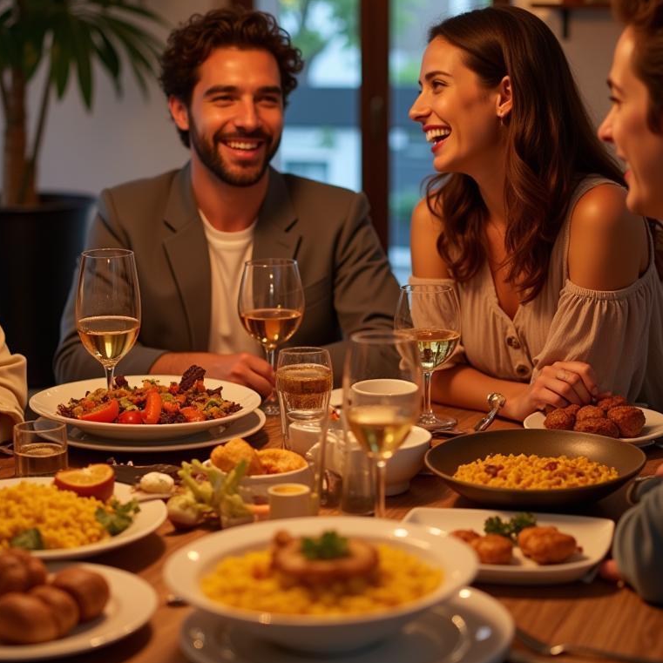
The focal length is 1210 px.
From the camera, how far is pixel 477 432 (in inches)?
74.6

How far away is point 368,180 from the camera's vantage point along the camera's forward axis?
624 cm

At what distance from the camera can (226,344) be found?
3.05m

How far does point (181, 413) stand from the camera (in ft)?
6.51

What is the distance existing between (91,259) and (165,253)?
101cm

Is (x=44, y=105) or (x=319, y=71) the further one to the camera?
(x=319, y=71)

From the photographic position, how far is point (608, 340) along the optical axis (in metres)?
2.34

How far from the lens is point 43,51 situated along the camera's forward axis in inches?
197

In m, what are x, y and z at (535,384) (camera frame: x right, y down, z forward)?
(0.36, 0.09, 2.14)

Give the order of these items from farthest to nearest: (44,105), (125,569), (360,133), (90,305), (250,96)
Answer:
1. (360,133)
2. (44,105)
3. (250,96)
4. (90,305)
5. (125,569)

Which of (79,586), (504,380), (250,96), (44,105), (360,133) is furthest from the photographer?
(360,133)

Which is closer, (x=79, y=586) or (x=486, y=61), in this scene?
(x=79, y=586)

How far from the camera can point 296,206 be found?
3.11 meters

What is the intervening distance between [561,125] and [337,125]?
387 centimetres

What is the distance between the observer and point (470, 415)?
2303 millimetres

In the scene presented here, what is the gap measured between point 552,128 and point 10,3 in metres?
4.70

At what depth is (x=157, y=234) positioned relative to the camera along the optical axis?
3.03 meters

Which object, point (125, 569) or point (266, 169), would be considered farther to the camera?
point (266, 169)

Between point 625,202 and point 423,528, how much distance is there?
129 centimetres

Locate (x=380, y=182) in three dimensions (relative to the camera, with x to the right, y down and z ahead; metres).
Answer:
(0.25, -0.77, 6.22)

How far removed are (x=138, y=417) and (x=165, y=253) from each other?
1110mm

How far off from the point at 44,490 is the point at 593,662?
0.70m

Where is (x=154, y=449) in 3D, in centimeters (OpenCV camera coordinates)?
(-28, 19, 191)
